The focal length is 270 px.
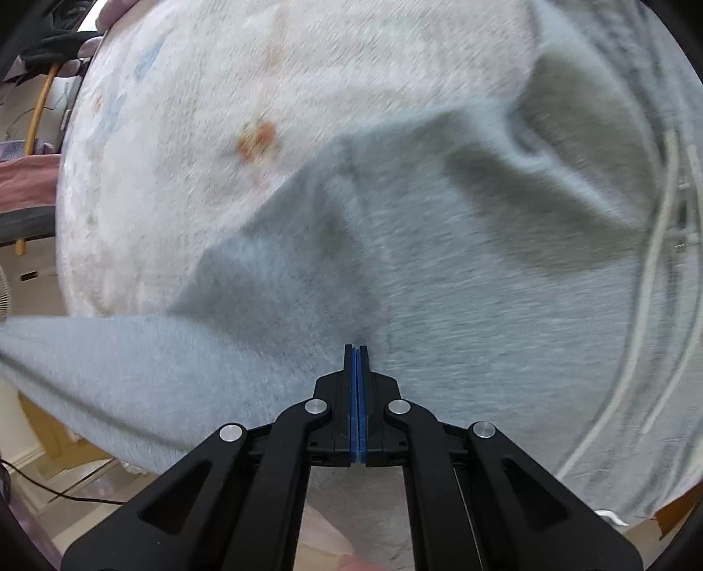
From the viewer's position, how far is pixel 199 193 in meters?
0.16

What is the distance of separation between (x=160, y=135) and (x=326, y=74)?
17.0cm

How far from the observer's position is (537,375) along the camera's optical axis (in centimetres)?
11.6

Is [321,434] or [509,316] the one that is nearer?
[321,434]

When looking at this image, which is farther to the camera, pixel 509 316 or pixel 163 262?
pixel 163 262

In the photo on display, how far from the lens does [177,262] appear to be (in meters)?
0.19

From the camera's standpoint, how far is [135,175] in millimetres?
195

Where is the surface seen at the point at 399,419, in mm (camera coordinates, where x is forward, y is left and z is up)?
(72, -14, -37)

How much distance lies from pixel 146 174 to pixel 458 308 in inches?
10.90

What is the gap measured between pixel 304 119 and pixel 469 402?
176mm

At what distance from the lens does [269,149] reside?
0.14m

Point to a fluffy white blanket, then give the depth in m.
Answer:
(198,88), 0.151 m

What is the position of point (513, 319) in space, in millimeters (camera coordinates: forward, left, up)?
(119, -82, -14)

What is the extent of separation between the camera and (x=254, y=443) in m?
0.07

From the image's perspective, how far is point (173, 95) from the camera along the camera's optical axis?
0.532ft

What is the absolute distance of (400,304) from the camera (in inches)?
5.16

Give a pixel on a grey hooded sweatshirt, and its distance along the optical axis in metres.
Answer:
[484,308], 0.123 metres

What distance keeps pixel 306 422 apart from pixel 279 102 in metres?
0.16

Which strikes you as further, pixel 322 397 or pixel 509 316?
pixel 509 316
